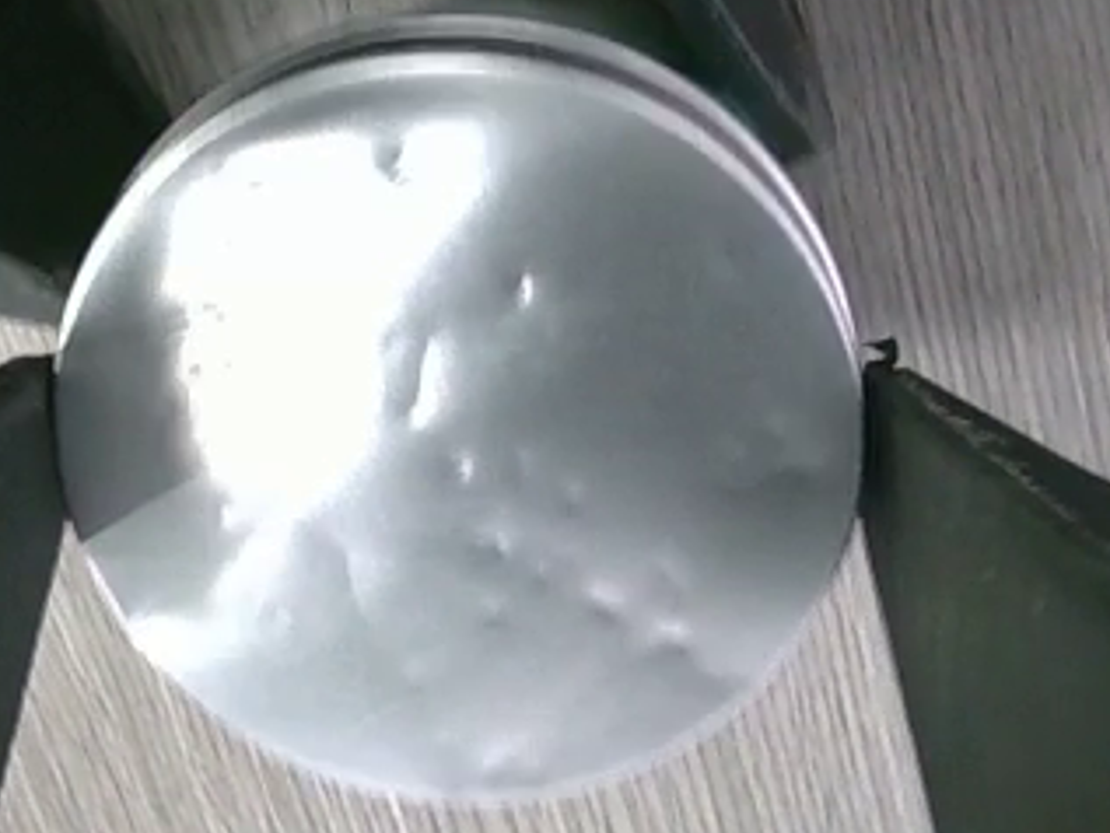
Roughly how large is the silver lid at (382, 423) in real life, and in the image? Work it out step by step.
Real span ≈ 8.0 cm
Opposite edges: (61, 423), (859, 423)
Span in pixels = 859 − 61 = 798 px
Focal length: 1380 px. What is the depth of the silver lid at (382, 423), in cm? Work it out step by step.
Depth = focal length × real span ÷ span in pixels = 1380 × 8.0 ÷ 798 = 13.8 cm
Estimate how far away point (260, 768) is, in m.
0.24
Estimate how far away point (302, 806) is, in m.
0.24
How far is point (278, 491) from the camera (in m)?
0.14
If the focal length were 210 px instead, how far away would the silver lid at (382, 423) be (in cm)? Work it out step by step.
Depth = focal length × real span ÷ span in pixels = 210 × 8.0 ÷ 798 = 2.1 cm
